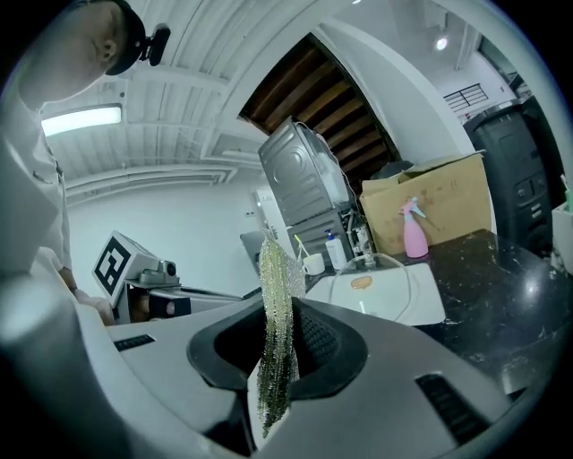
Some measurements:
sensor-to-spot at pixel <192, 220> distance: 6.2 feet
estimated depth of the lid @ <380, 281>: 1.3 feet
the spot at pixel <359, 160> depth value: 6.5 feet
the spot at pixel <261, 194> camera distance: 9.9 feet
nearest pick (the sponge @ <277, 333>, the spot at pixel <218, 228>): the sponge @ <277, 333>
the spot at pixel <218, 204> minus the spot at pixel <213, 153> depth: 1.5 feet
